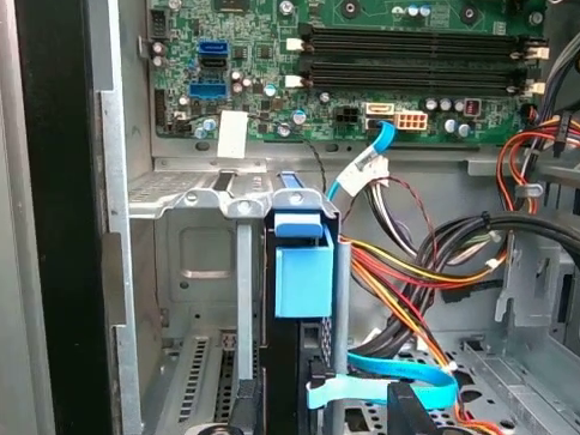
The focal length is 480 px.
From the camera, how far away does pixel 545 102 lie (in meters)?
0.296

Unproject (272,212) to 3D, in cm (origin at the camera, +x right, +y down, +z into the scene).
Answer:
(-0.6, -0.2, 16.8)

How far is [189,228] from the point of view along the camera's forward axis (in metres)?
0.320

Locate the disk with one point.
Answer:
(301, 271)

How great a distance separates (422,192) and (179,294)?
18.2 centimetres

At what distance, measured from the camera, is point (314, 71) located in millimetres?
285

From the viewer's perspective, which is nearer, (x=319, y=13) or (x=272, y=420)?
(x=272, y=420)

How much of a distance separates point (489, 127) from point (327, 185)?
4.41 inches

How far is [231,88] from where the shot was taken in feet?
0.943

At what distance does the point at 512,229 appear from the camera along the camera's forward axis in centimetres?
27.3

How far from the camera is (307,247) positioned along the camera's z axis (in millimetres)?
170

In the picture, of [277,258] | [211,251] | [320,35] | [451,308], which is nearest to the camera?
[277,258]

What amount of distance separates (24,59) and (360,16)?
20.8 cm

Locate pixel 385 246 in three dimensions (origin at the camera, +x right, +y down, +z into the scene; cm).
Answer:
(6.6, 2.0, 32.6)

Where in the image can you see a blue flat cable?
(391, 369)

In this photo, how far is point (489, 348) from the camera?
348mm

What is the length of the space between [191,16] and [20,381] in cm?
28.0

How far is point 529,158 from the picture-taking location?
0.979 ft

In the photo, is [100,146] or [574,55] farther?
[574,55]
